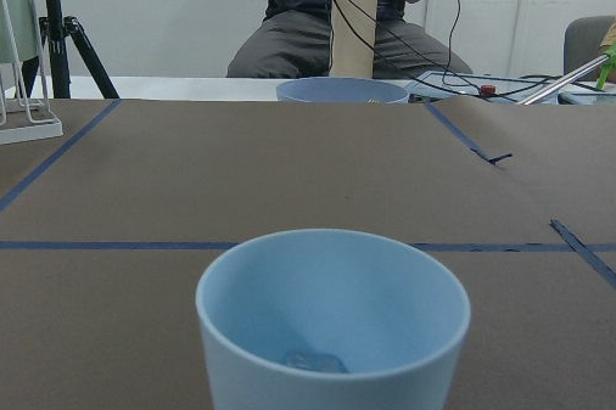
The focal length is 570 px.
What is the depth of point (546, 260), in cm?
35.4
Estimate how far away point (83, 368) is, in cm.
25.4
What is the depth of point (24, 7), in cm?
57.2
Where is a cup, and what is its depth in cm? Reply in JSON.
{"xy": [336, 327], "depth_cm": 19.8}
